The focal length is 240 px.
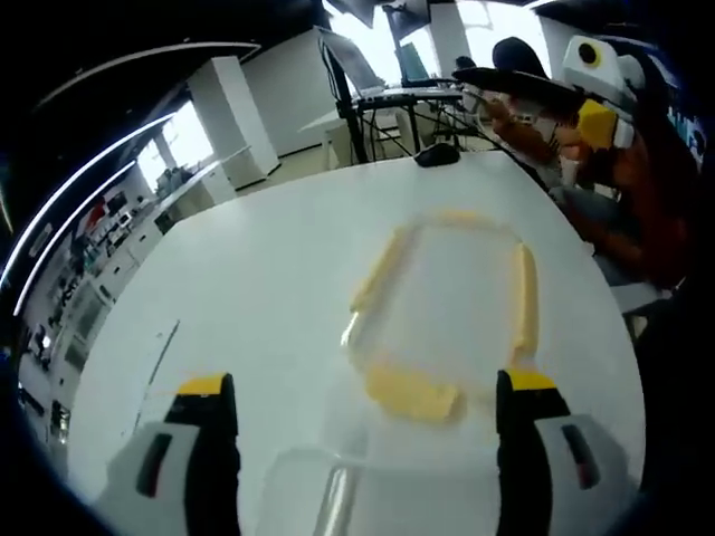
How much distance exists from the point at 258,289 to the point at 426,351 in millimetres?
217

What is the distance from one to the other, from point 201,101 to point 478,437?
466.8cm

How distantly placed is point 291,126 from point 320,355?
4.892m

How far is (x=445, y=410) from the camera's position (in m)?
0.125

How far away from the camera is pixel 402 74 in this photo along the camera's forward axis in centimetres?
102.8

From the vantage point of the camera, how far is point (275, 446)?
138 mm

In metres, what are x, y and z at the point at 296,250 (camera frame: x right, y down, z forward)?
(-0.092, -0.022, 0.322)

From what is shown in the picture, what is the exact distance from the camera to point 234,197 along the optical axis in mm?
2623

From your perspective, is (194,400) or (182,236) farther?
(182,236)

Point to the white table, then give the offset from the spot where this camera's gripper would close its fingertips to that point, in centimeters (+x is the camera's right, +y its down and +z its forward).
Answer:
(258,290), offset (-13.0, -1.9, 15.6)

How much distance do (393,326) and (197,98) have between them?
4638 millimetres

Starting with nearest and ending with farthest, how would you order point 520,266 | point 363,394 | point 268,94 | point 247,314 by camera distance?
point 363,394, point 520,266, point 247,314, point 268,94

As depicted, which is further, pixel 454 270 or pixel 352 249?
pixel 352 249

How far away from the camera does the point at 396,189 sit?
14.83 inches

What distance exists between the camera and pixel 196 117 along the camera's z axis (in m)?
3.203

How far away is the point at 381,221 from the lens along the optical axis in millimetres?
317

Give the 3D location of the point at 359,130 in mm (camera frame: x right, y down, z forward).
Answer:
(-10, -434, 661)

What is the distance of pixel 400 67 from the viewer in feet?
3.276
